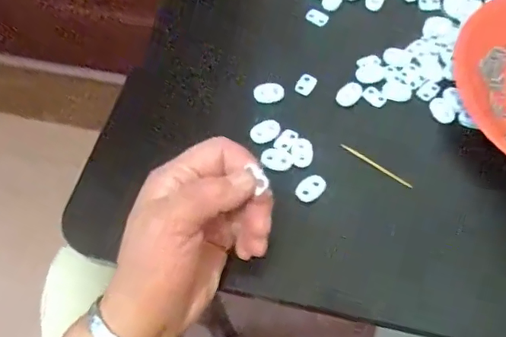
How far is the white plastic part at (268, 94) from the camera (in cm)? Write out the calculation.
Edges: (253, 93), (284, 93)
Actual span ≈ 2.5 cm
Span in pixels = 284 - 253 = 31 px
Focal length ≈ 490 px
Distance from the camera = focal length * actual span / span in pixels = 490 * 2.5 / 31 = 39.5 cm
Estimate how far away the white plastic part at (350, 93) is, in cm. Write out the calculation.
Edges: (338, 104), (359, 84)
Actual span ≈ 2.3 cm
Span in pixels = sqrt((359 - 338)^2 + (104 - 84)^2) = 29 px
Distance from the camera = focal length * actual span / span in pixels = 490 * 2.3 / 29 = 38.9 cm
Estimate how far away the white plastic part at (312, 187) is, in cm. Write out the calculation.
Edges: (299, 200), (322, 177)
Actual span ≈ 2.3 cm
Span in pixels = sqrt((322 - 299)^2 + (200 - 177)^2) = 33 px
Distance from the camera = focal length * actual span / span in pixels = 490 * 2.3 / 33 = 34.2 cm
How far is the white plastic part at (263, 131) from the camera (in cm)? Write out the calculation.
Edges: (251, 139), (279, 124)
Actual span ≈ 2.4 cm
Span in pixels = sqrt((279 - 251)^2 + (139 - 124)^2) = 32 px
Distance from the camera = focal length * actual span / span in pixels = 490 * 2.4 / 32 = 36.8 cm
